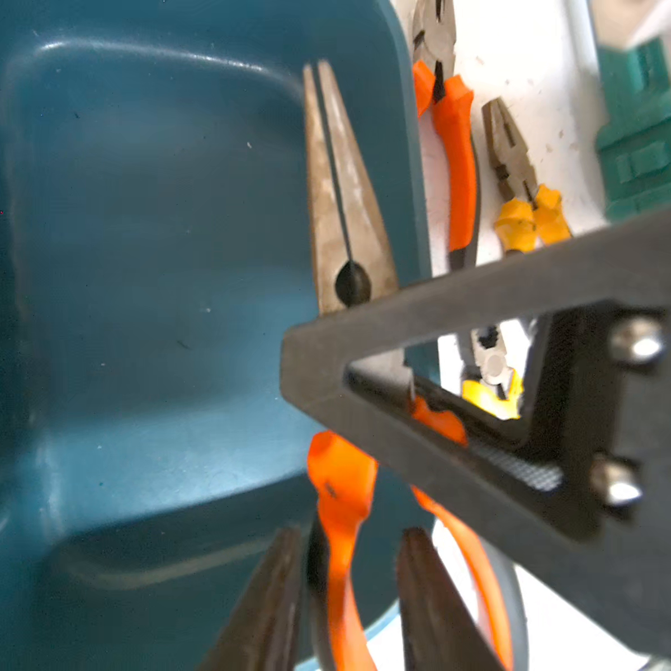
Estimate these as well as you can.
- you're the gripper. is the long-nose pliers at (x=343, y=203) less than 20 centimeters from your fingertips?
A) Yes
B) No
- A
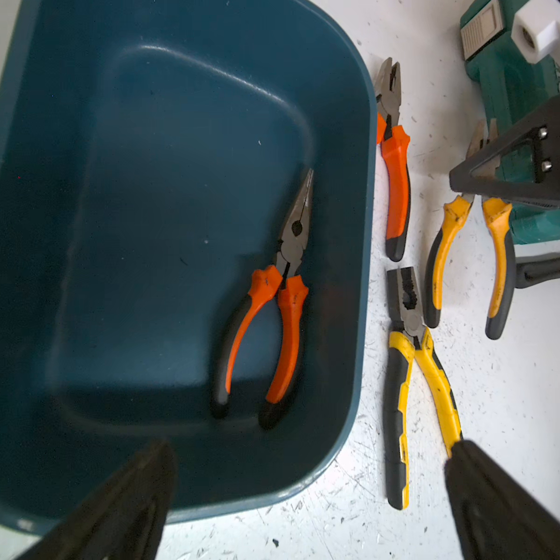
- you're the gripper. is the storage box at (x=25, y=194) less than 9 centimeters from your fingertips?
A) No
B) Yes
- A
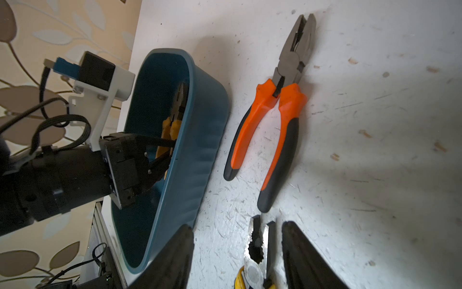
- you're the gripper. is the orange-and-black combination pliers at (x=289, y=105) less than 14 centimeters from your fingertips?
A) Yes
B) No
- A
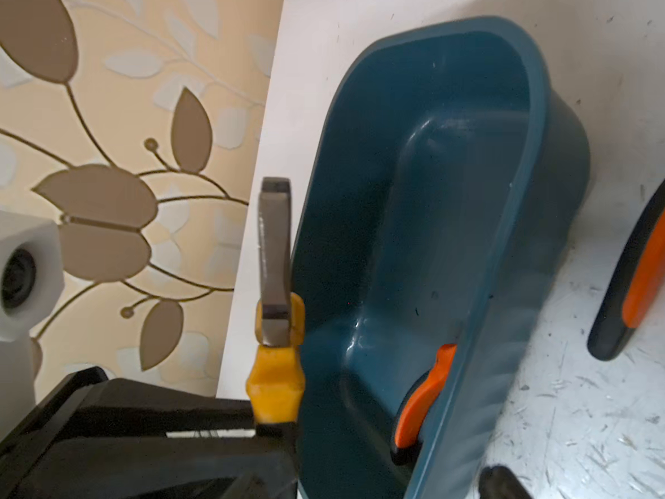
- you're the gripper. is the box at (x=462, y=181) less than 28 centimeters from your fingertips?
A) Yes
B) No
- A
